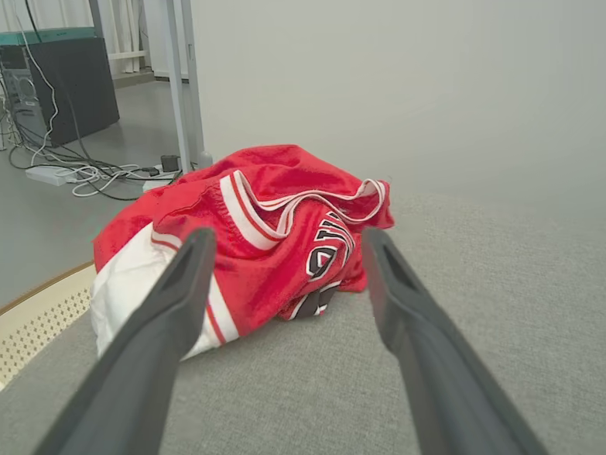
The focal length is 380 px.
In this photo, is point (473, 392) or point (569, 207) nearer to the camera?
point (473, 392)

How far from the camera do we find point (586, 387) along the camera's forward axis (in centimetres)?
23.2

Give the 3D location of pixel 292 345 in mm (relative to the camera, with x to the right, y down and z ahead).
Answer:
(-7, 83, 270)

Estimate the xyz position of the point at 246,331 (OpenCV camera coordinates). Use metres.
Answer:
(-0.037, 0.069, 0.252)

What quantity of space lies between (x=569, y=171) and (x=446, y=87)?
27.2 cm

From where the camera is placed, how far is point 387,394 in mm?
236

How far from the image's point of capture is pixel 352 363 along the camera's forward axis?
0.841ft

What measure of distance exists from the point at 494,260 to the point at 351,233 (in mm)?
137

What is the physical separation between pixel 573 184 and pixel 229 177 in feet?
2.25

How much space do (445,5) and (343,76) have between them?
0.22m

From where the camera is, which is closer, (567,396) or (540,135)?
(567,396)

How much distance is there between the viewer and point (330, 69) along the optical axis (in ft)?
2.55

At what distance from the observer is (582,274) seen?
328 millimetres

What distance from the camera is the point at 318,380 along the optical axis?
0.25 metres

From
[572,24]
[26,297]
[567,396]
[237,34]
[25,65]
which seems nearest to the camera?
[567,396]

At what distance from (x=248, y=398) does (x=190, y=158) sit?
1.04m

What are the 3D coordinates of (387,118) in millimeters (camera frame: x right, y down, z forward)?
(174, -225, 776)

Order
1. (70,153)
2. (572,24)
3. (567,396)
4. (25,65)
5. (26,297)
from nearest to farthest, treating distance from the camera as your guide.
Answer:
1. (567,396)
2. (572,24)
3. (26,297)
4. (25,65)
5. (70,153)

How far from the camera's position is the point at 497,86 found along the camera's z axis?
67.0 centimetres

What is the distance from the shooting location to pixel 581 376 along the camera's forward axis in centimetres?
23.9

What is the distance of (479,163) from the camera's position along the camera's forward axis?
741 millimetres

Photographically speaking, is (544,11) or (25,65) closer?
(544,11)

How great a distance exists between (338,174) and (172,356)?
11.37 inches
